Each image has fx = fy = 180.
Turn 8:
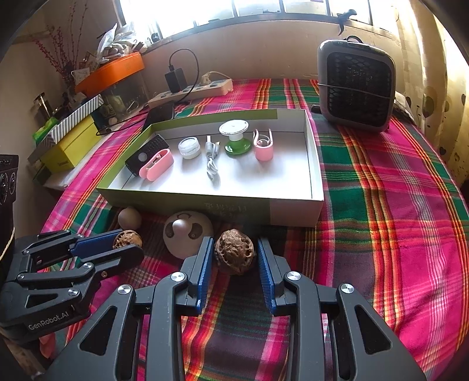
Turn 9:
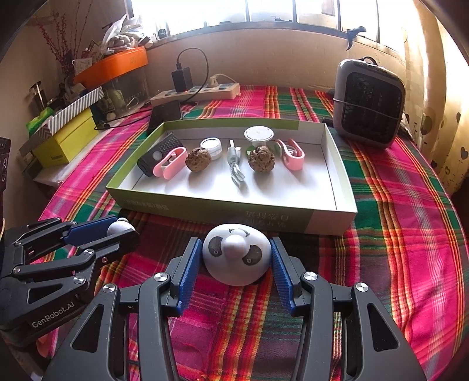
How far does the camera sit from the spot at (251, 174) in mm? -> 201 mm
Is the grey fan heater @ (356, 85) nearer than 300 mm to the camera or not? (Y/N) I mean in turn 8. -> Y
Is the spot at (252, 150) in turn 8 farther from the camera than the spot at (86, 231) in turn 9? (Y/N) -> Y
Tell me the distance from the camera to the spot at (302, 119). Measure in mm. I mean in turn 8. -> 204 mm
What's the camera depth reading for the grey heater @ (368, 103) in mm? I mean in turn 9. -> 177 mm
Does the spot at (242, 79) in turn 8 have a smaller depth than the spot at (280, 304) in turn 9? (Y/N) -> N
